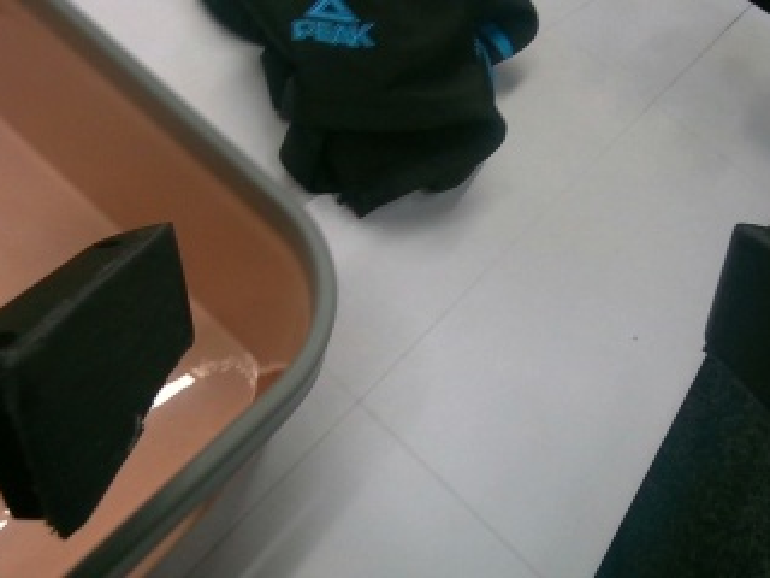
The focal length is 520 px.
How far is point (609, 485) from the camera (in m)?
0.209
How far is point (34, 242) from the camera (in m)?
0.192
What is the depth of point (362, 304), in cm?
21.7
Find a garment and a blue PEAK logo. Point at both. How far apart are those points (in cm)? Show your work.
Garment: at (378, 66), depth ≈ 22.0 cm
Blue PEAK logo: at (328, 25), depth ≈ 22.1 cm
Difference in the image plane ≈ 2.8 cm
Depth difference = 22.1 - 22.0 = 0.1 cm
Distance = √(difference in the image plane² + depth difference²) = √(2.8² + 0.1²) = 2.8 cm
